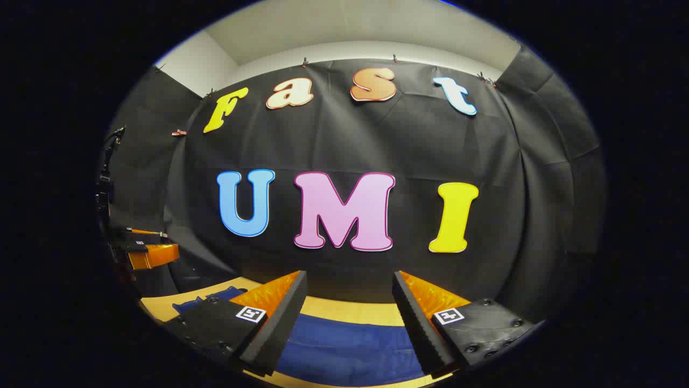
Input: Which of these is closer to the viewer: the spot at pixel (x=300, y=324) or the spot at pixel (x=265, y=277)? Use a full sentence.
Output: In the comparison between the spot at pixel (x=300, y=324) and the spot at pixel (x=265, y=277), the closer to the camera is the spot at pixel (x=300, y=324).
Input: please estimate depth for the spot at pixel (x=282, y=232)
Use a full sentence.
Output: The distance from the camera to the spot at pixel (x=282, y=232) is 589 mm.
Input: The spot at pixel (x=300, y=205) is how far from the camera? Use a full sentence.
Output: Measured from the camera, the spot at pixel (x=300, y=205) is 571 mm away.
